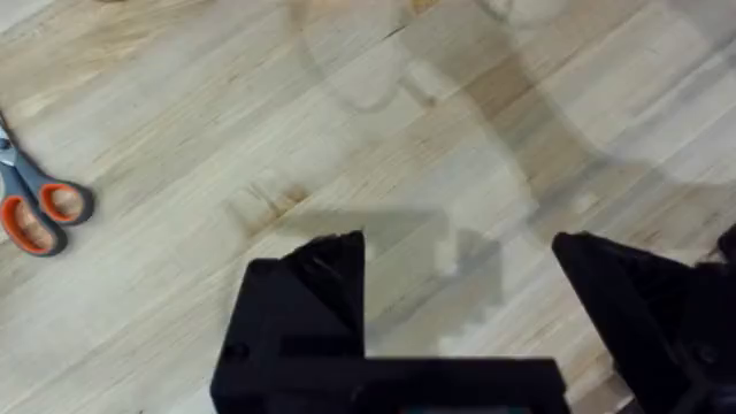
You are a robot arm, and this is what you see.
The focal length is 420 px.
distance from camera to point (507, 312)?
Answer: 42 cm
Depth reading at point (69, 128)?
Answer: 42 cm
Please report the distance between the lens and point (426, 98).
Answer: 44 cm
Point (569, 293) is how far from point (661, 77)?
Answer: 26 cm
Point (569, 293) — depth?
Answer: 43 cm
Estimate the true distance between point (69, 128) and point (507, 312).
Answer: 48 cm
